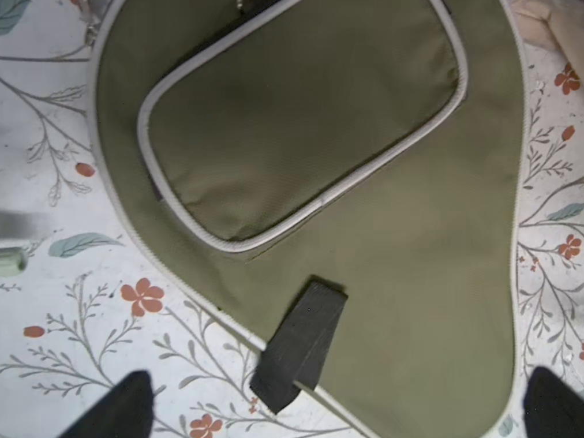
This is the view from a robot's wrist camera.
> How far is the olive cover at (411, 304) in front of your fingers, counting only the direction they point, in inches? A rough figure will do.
4in.
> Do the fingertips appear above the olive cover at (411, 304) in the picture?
No.
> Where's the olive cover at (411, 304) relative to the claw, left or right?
Right.
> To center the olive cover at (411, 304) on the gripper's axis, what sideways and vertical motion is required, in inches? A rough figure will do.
Right by 2in and down by 3in.
